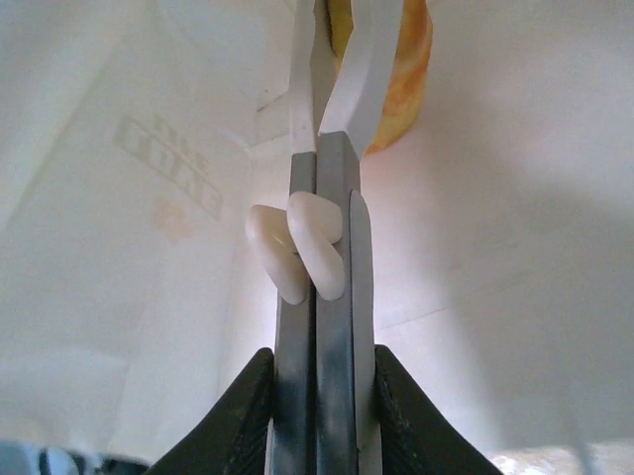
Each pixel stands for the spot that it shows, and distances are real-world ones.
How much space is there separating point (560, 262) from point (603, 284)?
1.9 cm

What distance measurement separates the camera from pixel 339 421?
0.072m

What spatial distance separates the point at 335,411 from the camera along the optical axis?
0.073 metres

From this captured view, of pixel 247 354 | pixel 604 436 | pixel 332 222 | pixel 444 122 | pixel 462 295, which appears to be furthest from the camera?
pixel 247 354

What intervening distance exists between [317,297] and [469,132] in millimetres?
181

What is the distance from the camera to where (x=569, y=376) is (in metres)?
0.169

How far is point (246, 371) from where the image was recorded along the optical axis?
0.257ft

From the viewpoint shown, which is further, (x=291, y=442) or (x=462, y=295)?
(x=462, y=295)

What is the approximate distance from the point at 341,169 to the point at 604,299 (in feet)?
0.489

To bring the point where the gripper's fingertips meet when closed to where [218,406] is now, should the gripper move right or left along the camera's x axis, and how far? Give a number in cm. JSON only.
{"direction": "left", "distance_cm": 1.8}

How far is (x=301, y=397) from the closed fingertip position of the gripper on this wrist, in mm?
19

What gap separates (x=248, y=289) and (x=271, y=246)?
20.3 cm

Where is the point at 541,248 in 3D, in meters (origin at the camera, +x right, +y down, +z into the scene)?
(0.110, 0.007, 0.188)

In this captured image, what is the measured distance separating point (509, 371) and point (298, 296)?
14.4cm

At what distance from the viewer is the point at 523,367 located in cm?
17.8

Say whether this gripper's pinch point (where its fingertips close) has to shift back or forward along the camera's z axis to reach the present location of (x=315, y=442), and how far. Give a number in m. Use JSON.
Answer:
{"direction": "back", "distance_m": 0.021}

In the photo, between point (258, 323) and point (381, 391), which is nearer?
point (381, 391)

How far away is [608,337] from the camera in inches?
6.51

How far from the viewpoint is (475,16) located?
24.3 cm

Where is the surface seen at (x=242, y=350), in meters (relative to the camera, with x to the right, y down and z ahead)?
(-0.051, 0.079, 0.266)

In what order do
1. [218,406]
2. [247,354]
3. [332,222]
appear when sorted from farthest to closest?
[247,354]
[332,222]
[218,406]

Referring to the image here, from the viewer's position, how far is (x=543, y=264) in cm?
18.6

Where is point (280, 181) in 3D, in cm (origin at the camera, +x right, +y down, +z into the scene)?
(-2.7, -4.0, 29.2)

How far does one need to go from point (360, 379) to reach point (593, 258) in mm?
156

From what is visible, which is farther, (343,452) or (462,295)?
(462,295)

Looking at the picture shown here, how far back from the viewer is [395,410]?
64mm

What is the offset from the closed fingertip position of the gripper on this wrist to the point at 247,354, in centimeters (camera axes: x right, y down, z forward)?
(-4.9, 4.8, 16.7)
